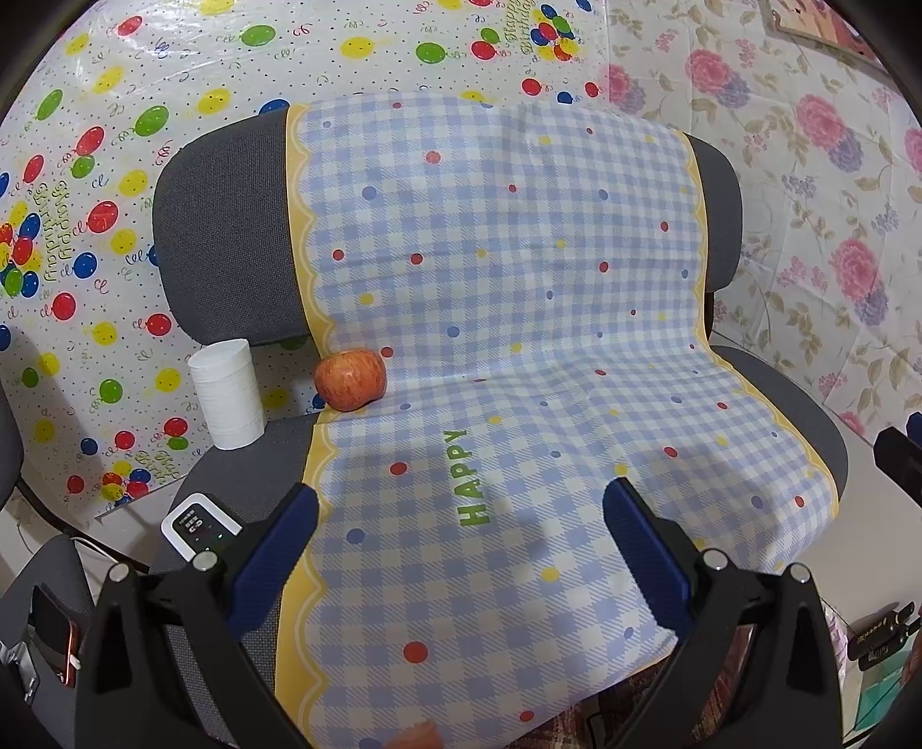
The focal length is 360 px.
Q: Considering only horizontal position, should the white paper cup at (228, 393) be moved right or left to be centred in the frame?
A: right
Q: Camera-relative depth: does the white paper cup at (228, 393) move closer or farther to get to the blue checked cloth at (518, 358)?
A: farther
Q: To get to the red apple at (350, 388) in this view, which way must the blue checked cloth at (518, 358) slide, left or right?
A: left
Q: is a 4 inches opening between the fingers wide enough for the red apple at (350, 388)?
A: Yes
